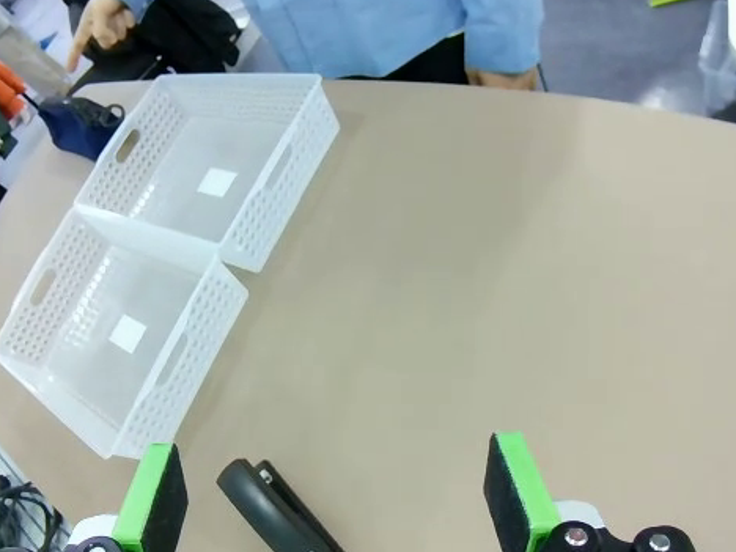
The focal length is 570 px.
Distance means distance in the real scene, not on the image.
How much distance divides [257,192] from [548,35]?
1680mm

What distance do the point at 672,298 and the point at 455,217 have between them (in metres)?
0.203

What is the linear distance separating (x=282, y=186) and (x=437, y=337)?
0.221 meters

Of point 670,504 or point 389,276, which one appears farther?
point 389,276

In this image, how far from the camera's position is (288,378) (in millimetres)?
498

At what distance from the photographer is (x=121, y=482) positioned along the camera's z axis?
0.517 m

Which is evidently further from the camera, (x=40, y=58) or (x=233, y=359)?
(x=40, y=58)

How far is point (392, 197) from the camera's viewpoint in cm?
54.7

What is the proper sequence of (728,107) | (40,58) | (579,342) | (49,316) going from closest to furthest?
1. (579,342)
2. (49,316)
3. (728,107)
4. (40,58)

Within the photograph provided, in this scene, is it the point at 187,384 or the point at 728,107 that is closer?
the point at 187,384

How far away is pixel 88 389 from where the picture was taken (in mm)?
590

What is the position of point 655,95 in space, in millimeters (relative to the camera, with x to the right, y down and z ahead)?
(889, -555, 1548)

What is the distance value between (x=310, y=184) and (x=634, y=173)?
0.326 metres

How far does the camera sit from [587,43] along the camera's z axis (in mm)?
1735

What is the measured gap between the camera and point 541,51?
5.889 ft

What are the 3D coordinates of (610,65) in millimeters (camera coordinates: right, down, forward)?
(797, -682, 1659)

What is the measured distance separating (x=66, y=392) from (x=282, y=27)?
52.0cm

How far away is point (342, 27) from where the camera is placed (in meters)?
0.637

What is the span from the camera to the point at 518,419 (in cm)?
40.5

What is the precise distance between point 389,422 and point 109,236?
0.441m

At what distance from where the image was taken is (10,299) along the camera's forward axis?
2.470ft

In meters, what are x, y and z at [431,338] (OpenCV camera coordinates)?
(0.052, 0.051, 0.464)

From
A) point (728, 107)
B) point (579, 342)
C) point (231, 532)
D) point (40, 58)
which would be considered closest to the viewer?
point (579, 342)
